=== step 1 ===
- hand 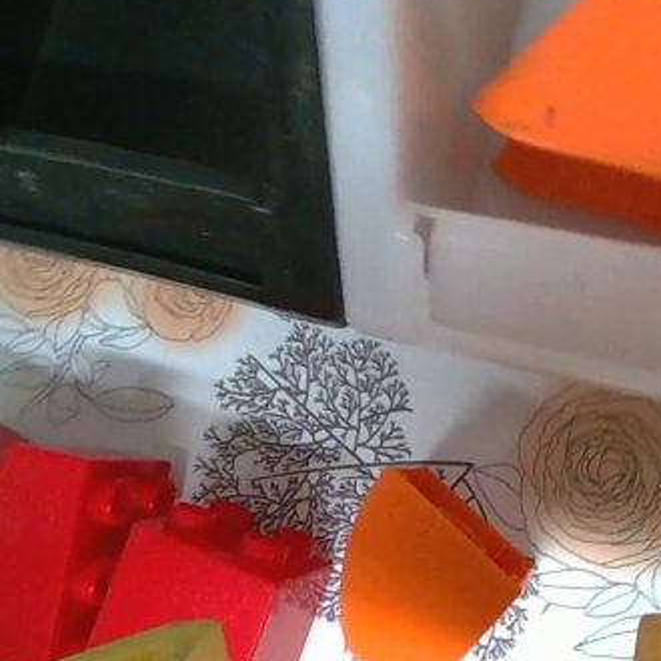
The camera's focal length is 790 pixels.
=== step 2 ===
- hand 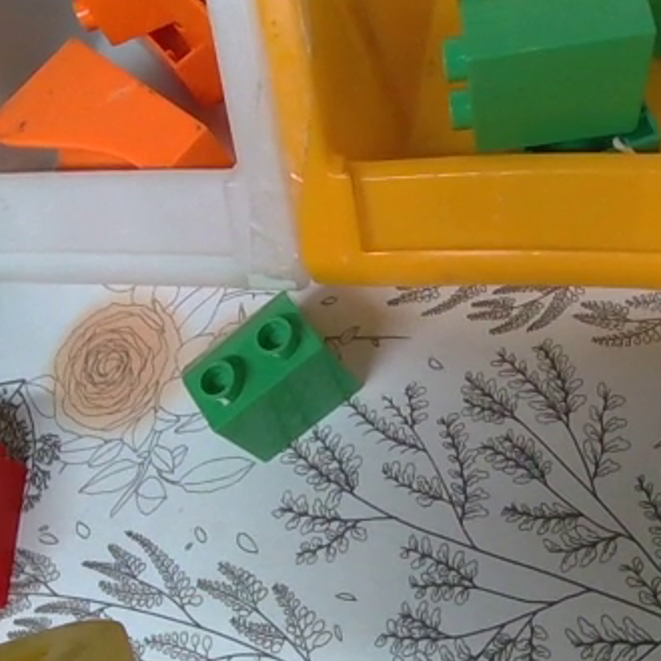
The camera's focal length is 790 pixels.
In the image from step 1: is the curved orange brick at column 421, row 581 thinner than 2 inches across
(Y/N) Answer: Y
